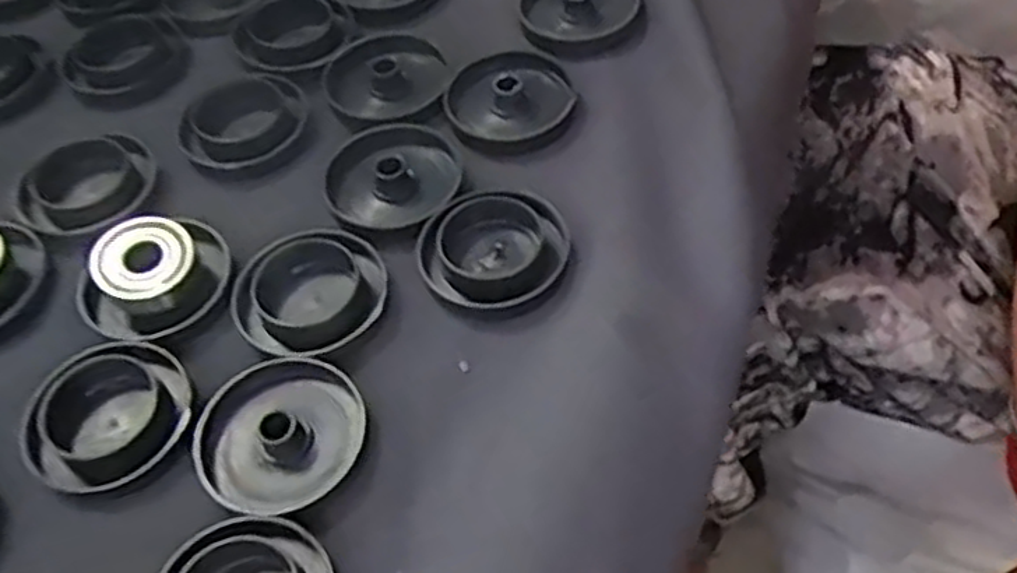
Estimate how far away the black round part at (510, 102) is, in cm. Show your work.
Edge pixels: (443, 100), (577, 100)
Real size ≈ 3.4 cm
Size in pixels = 577 − 443 = 134 px
Focal length ≈ 910 px
Distance = focal length × real size / size in pixels = 910 × 3.4 / 134 = 23.1 cm
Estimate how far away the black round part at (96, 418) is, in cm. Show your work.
Edge pixels: (21, 420), (191, 420)
Real size ≈ 3.5 cm
Size in pixels = 191 − 21 = 170 px
Distance = focal length × real size / size in pixels = 910 × 3.5 / 170 = 18.7 cm
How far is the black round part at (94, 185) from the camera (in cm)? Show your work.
Edge pixels: (19, 216), (150, 154)
Real size ≈ 3.6 cm
Size in pixels = √((150 − 19)² + (216 − 154)²) = 145 px
Distance = focal length × real size / size in pixels = 910 × 3.6 / 145 = 22.6 cm
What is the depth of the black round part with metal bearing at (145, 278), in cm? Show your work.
Edge pixels: (81, 277), (230, 277)
Real size ≈ 3.3 cm
Size in pixels = 230 − 81 = 149 px
Distance = focal length × real size / size in pixels = 910 × 3.3 / 149 = 20.2 cm
